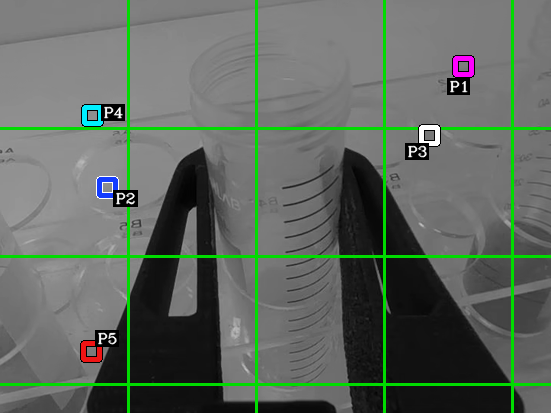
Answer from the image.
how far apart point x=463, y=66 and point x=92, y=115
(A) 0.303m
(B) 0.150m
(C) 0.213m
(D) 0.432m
C
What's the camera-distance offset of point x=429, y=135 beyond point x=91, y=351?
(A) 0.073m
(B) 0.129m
A
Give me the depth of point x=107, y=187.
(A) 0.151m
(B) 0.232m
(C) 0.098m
B
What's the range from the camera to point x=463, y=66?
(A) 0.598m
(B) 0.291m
B
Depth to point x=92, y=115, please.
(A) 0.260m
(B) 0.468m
A
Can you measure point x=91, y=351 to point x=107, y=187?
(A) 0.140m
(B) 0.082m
B
